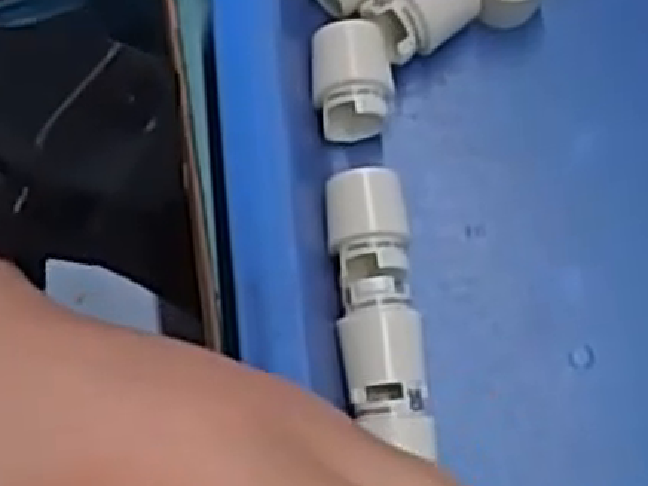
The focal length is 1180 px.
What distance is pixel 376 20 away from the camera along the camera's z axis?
318 mm

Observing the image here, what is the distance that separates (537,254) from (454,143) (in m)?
0.038

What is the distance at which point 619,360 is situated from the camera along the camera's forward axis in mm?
309

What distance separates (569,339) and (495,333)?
0.74 inches

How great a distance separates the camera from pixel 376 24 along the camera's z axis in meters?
0.319

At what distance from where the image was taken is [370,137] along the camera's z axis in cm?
32.3

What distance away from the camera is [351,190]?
30.4 centimetres

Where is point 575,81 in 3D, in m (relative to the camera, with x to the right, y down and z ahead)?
(0.068, -0.044, 0.331)

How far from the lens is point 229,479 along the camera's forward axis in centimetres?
15.1

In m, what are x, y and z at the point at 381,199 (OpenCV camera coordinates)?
(0.014, -0.011, 0.305)

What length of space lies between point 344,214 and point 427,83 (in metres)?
0.050

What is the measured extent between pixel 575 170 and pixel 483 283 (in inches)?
1.58

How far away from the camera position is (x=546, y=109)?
0.328 meters

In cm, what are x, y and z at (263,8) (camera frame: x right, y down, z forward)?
(-1.6, -6.2, 31.6)

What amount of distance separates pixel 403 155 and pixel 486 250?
34mm

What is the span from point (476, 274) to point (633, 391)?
4.9 centimetres

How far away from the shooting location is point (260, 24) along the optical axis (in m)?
0.317

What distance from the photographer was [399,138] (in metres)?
0.325
